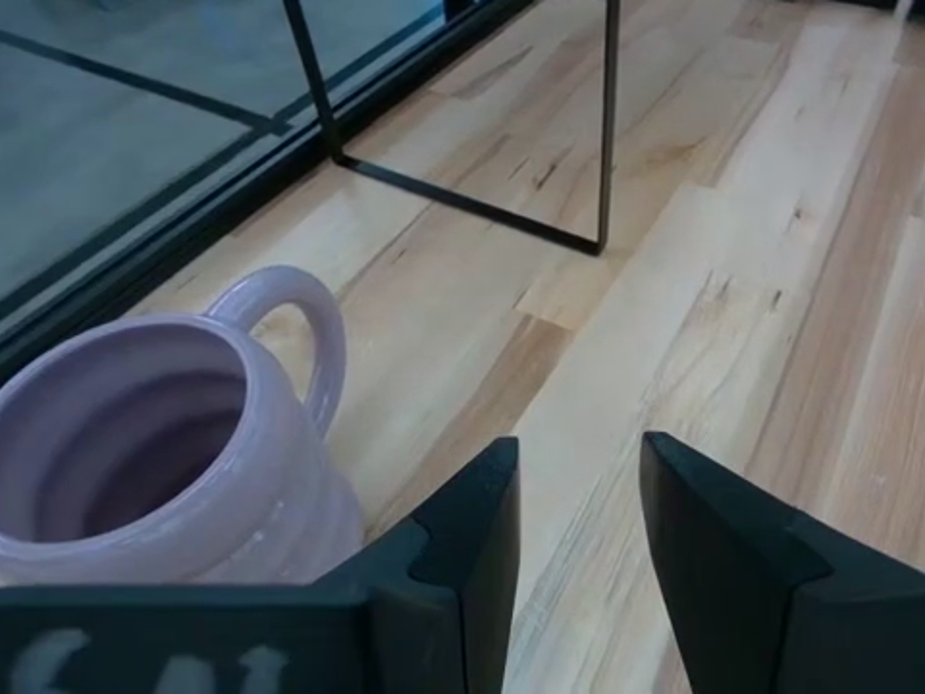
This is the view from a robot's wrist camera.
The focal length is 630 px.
In image coordinates where y increases downward, which object has the bigger y value: the handle or the lilac mug?

the lilac mug

Counting pixel rows from the top of the image, which of the lilac mug or the handle has the higher row index?

the lilac mug

Seen from the camera, to align the gripper with the handle, should I move the gripper left or right?

left

In a left-to-right scan of the image, is the handle met after or before the midpoint?

before

If you cut the picture in two and binned the half without the lilac mug, which half, left or right, did you bin?

right

If only the gripper can be moved, which way, left or right, should it go in the camera image to line up with the lilac mug?

left

